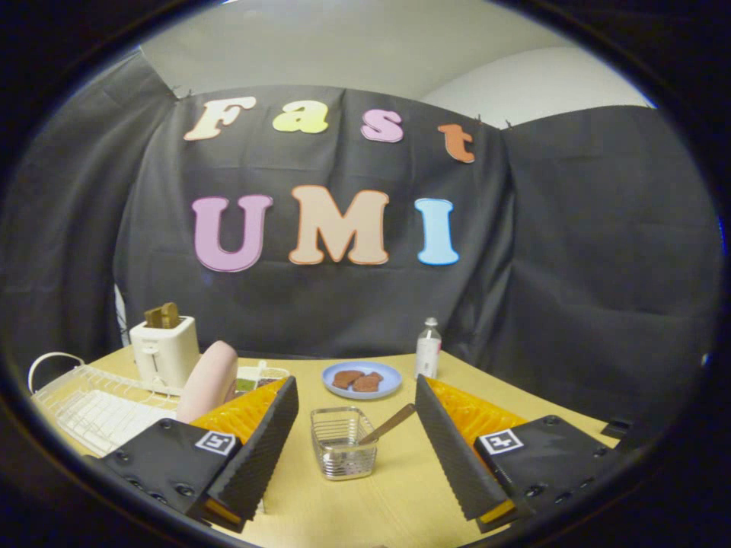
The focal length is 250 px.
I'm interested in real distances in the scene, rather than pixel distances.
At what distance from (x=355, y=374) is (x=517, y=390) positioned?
0.454 m

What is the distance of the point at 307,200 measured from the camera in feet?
2.957

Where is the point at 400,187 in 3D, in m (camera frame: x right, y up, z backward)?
(0.152, 0.429, -1.010)

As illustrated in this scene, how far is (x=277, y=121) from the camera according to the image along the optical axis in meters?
0.843

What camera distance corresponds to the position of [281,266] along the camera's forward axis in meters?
0.876

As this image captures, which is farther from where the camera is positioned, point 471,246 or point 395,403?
point 471,246

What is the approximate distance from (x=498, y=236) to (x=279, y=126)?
1.194 meters

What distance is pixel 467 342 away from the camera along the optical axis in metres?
1.071

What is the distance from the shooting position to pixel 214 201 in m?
0.784

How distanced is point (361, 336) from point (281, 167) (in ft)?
2.721

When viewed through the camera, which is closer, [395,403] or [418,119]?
[395,403]

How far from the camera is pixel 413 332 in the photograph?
994 millimetres

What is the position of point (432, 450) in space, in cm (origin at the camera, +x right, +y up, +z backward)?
(11.2, -33.4, -30.2)

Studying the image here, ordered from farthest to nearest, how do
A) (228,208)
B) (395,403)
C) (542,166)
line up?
1. (542,166)
2. (228,208)
3. (395,403)

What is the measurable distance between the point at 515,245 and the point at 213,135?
155.5cm

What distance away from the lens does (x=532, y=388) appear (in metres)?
0.846

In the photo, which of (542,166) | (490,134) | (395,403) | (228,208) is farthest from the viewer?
(490,134)

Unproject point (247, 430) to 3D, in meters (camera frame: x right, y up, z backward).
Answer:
(-0.047, -0.070, -0.071)

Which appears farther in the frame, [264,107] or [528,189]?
[528,189]

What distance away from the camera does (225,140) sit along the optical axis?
776 mm

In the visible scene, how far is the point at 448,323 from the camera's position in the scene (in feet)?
3.394

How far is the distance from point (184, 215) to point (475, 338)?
138.1 cm

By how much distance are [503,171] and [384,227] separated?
0.825 meters
